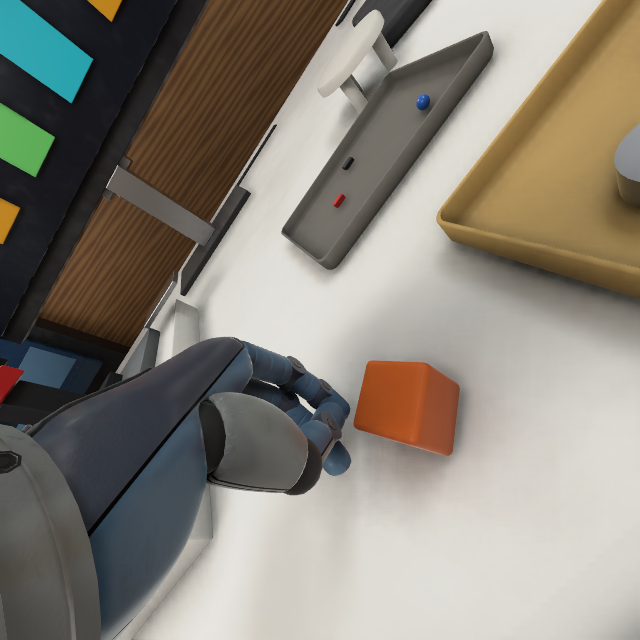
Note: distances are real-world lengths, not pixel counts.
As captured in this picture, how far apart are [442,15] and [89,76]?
0.601 m

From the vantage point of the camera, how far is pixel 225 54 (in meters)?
1.173

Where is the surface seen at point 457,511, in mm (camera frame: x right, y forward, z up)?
(57, 117, -79)

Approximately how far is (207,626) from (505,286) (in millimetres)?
283

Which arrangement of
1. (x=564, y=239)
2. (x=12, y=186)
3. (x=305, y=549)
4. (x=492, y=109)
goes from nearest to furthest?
1. (x=564, y=239)
2. (x=305, y=549)
3. (x=492, y=109)
4. (x=12, y=186)

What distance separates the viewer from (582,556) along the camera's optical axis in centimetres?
8.9

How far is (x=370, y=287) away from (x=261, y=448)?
161 millimetres

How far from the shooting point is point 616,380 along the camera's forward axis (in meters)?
0.100

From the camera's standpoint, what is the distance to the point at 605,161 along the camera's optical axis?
5.14 inches

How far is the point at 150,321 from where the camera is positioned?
1.607 feet

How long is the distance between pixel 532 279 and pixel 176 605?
337 mm

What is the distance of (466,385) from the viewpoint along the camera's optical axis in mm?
136

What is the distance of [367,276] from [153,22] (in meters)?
0.679

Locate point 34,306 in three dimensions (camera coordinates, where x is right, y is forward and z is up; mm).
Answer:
(-658, 654, 31)

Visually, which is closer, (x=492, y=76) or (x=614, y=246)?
(x=614, y=246)

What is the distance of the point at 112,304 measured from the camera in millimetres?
1440

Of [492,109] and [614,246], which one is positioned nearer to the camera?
[614,246]

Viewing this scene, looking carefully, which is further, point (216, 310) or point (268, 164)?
point (268, 164)

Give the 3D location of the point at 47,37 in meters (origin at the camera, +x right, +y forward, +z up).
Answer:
(-0.459, 0.477, 0.475)

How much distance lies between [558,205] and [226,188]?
1.505 metres

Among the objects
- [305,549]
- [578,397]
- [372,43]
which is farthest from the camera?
[372,43]

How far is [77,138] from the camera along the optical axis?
0.549 meters

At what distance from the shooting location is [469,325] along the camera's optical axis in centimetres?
14.7
